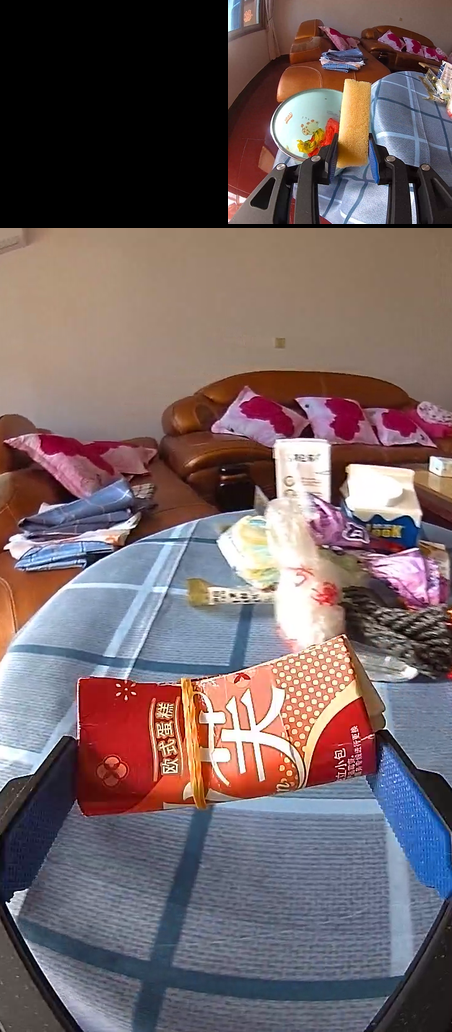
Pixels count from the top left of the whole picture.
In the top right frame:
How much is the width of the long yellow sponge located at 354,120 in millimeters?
Roughly 29 millimetres

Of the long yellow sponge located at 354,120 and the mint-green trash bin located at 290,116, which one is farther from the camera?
The mint-green trash bin

